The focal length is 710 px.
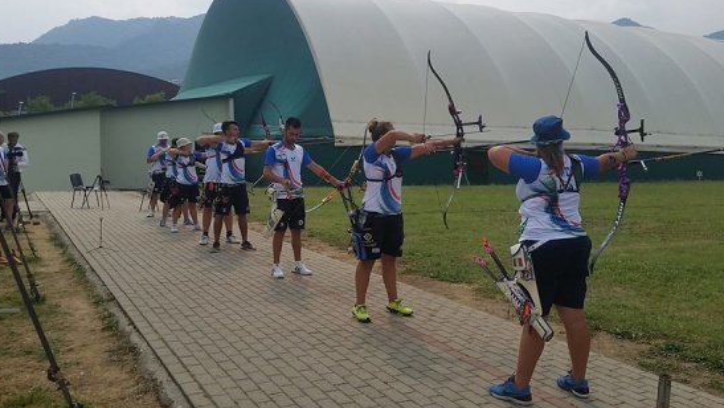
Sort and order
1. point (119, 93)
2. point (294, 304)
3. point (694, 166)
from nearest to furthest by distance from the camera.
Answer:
point (294, 304) < point (694, 166) < point (119, 93)

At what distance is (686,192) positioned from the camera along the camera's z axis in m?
25.3

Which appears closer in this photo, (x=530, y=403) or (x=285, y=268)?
(x=530, y=403)

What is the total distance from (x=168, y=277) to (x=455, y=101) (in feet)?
70.5

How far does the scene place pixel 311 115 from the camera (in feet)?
87.5

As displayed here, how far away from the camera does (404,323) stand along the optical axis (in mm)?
6756

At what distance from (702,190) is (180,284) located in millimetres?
23598

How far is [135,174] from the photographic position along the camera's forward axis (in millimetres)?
29086

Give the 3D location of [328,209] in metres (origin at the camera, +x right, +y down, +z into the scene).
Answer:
(-0.84, 0.15, 17.95)

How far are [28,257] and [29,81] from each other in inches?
2732

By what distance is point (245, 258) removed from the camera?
34.1 feet

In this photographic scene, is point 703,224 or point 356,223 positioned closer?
point 356,223

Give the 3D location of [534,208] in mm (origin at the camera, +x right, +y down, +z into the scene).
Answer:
(1125, 30, 4647)

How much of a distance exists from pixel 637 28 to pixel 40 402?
41.5m

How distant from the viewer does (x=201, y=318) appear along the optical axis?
690cm

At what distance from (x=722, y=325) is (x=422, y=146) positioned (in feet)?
10.6

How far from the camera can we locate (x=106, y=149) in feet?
95.2

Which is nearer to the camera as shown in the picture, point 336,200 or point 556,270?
point 556,270

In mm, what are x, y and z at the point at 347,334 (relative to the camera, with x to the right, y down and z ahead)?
(-130, 1164, 6375)

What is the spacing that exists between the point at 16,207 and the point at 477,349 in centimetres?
714

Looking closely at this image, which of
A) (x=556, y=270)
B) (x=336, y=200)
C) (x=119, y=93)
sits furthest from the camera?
(x=119, y=93)

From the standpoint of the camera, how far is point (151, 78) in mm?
75515

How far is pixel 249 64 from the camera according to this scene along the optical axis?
103 ft
